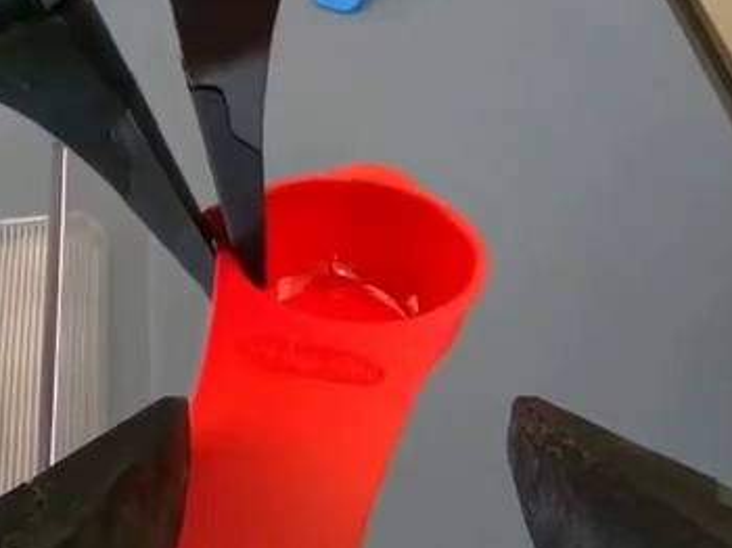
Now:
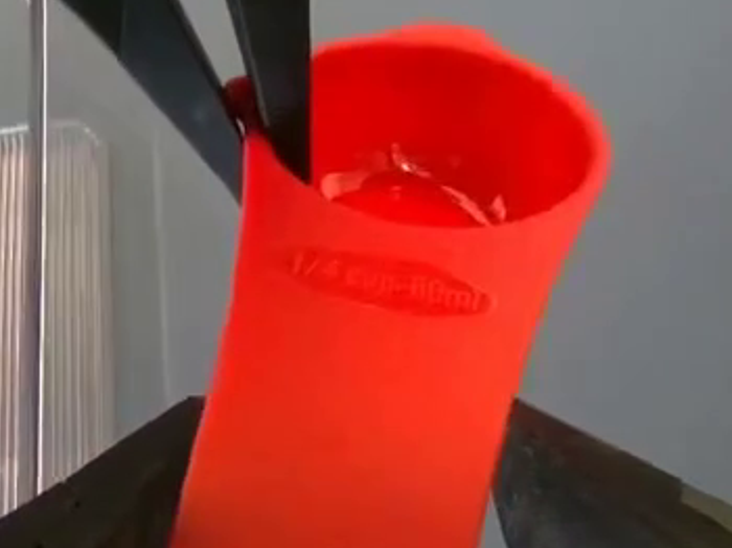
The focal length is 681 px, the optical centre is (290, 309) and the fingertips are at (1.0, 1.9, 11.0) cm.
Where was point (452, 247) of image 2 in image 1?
[362, 337]
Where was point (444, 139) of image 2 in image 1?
[370, 251]
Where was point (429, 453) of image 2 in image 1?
[339, 491]
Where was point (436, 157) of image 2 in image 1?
[363, 265]
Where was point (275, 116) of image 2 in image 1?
[238, 241]
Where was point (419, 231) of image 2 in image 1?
[339, 325]
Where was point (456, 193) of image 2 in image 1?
[379, 292]
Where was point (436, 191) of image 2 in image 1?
[363, 290]
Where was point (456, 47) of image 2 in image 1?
[384, 188]
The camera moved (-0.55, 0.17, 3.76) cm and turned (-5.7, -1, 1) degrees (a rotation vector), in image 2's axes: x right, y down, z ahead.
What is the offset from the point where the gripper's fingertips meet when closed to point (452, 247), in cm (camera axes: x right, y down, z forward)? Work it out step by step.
In image 1: (362, 337)
Lens distortion: small
Corrected for the turn = (362, 337) rotated by (5.7, 1, -1) degrees = (374, 268)
Shift in x = 374 − 452 = -78 px
Pixels from centre = 374 − 290 = 84 px
Depth = (focal length × move right − pixels from centre × move ahead) / shift = (681 × (-0.55) − 84 × 3.76) / (-78) = (-374.55 − 315.84) / (-78) = -690.39 / (-78) = 8.9 cm
Right of the camera = (x − centre x) × depth / focal length = (452 − 290) × 8.9 / 681 = 2.1 cm
Down from the camera = (y − centre y) × depth / focal length = (247 − 309) × 8.9 / 681 = -0.8 cm
Offset = (right, down, depth) − fingertips = (2.1, -0.8, 8.9) − (1.0, 1.9, 11.0) = (1.1, -2.7, -2.1) cm
Between the fingers? no
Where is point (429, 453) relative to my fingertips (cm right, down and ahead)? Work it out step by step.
In image 1: (339, 491)
Lens distortion: small
Corrected for the turn = (339, 491) rotated by (5.7, 1, -1) degrees = (352, 419)
Shift in x = 352 − 429 = -77 px
Pixels from centre = 352 − 290 = 62 px
Depth = (focal length × move right − pixels from centre × move ahead) / shift = (681 × (-0.55) − 62 × 3.76) / (-77) = (-374.55 − 233.12) / (-77) = -607.67 / (-77) = 7.9 cm
Right of the camera = (x − centre x) × depth / focal length = (429 − 290) × 7.9 / 681 = 1.6 cm
Down from the camera = (y − centre y) × depth / focal length = (453 − 309) × 7.9 / 681 = 1.7 cm
Offset = (right, down, depth) − fingertips = (1.6, 1.7, 7.9) − (1.0, 1.9, 11.0) = (0.6, -0.2, -3.1) cm
Between the fingers? maybe
